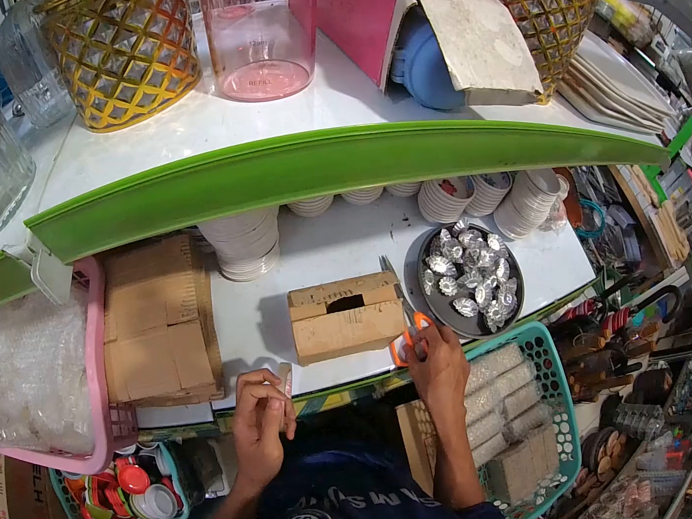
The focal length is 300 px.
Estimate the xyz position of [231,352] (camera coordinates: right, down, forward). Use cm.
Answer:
(-17.4, 14.3, 42.3)

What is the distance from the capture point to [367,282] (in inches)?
13.95

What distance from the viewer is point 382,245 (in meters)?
0.538

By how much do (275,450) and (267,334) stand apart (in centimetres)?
21.7

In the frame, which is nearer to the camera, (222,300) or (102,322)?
(102,322)

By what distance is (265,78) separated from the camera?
0.169 meters

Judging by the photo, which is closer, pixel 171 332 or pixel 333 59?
pixel 333 59

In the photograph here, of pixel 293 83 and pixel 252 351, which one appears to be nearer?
pixel 293 83

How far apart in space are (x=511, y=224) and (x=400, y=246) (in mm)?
238

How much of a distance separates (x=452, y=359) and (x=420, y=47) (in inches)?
14.41

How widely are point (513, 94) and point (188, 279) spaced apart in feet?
1.235

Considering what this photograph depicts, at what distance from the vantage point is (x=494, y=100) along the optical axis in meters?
0.132

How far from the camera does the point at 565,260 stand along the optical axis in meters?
0.563

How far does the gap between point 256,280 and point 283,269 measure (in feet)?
0.165

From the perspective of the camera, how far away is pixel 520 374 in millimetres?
607

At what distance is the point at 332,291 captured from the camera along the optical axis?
0.342 meters

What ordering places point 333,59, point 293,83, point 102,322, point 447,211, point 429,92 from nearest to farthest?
point 429,92 < point 293,83 < point 333,59 < point 102,322 < point 447,211

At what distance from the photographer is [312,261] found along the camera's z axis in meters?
0.513

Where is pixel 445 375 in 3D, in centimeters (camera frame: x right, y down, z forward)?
(13.3, 15.2, 36.5)

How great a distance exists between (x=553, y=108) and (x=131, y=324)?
1.718ft

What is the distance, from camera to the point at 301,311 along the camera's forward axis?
0.345m

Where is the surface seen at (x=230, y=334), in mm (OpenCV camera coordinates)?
(-179, 117, 437)

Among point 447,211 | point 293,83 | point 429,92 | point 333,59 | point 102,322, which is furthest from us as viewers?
point 447,211
